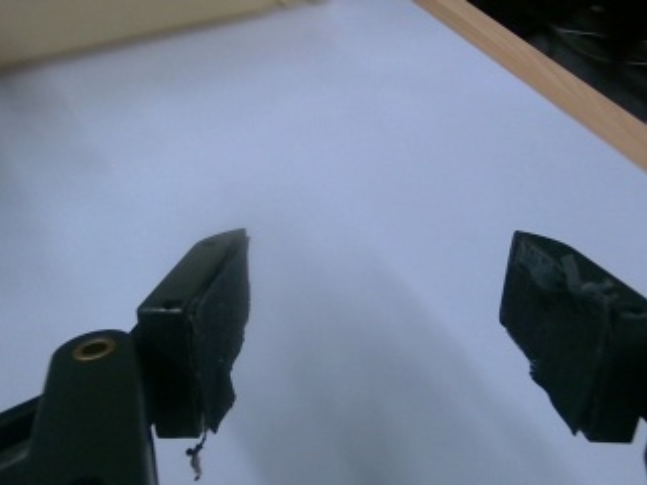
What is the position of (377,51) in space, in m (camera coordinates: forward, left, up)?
(0.375, -0.046, 0.164)

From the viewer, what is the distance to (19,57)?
0.301 meters

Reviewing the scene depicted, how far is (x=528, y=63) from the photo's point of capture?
403mm

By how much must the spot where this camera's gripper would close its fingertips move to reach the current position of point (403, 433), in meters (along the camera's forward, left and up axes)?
(0.090, -0.026, -0.082)

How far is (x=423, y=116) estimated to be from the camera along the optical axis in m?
0.334

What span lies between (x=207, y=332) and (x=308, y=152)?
0.234m

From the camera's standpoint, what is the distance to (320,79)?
0.341 metres

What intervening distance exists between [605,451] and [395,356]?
111 millimetres

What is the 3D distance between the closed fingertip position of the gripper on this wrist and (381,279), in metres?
0.137

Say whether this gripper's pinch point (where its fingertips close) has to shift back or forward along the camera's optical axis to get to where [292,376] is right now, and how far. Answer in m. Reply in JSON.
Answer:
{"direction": "forward", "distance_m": 0.098}

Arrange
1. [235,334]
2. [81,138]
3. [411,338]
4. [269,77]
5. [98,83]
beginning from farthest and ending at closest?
[269,77], [98,83], [81,138], [411,338], [235,334]

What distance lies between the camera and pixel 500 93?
1.198ft

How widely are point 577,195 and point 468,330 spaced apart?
5.89 inches

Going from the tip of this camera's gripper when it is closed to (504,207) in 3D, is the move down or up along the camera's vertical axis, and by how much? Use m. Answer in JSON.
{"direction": "up", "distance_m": 0.030}

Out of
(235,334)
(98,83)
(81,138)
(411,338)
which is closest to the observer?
(235,334)

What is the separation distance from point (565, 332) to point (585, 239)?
24.6 cm

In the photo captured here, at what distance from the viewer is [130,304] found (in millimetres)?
219

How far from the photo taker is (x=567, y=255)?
3.32 inches

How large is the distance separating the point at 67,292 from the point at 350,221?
0.155m

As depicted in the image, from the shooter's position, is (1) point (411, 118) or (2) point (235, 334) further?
(1) point (411, 118)

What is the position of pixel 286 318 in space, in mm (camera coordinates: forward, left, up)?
(226, 19, -39)

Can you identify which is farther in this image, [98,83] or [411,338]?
[98,83]

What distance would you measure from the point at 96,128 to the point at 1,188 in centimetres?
6.5

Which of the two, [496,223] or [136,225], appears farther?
[496,223]

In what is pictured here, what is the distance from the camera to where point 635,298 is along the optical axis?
70 millimetres

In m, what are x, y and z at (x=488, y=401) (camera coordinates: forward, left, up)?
(0.216, -0.082, -0.079)

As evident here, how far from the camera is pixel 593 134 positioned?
1.158ft
